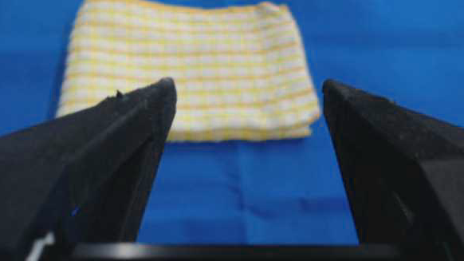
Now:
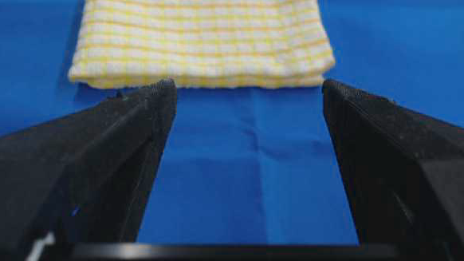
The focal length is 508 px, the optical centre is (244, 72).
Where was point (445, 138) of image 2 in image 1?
on the gripper
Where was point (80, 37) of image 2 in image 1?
[63, 92]
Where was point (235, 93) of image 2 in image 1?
[221, 148]
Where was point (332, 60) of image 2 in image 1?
[318, 111]
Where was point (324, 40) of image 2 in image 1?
[310, 90]
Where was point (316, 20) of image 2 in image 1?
[302, 68]
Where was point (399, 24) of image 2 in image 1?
[385, 67]
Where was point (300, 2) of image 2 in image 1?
[286, 49]
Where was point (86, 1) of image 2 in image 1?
[69, 53]
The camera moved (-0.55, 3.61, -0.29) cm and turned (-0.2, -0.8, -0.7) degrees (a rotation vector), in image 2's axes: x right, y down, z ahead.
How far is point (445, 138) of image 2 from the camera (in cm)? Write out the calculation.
In image 1: it moves with the camera, so can't triangulate
Depth by eye ≈ 10.4 cm
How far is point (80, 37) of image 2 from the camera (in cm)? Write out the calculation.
In image 1: (63, 92)
Lens distortion: small
With the camera's turn undone = (63, 92) rotated by (0.2, 0.8, 0.7) degrees = (71, 88)
Shift in y = 88 − 37 = 51 px
Pixels from centre = 88 − 72 = 16 px
Depth = (focal length × move down − pixels from centre × move ahead) ÷ shift = (508 × 3.61 − 16 × (-0.29)) ÷ 51 = (1833.88 − (-4.64)) ÷ 51 = 1838.52 ÷ 51 = 36.0 cm
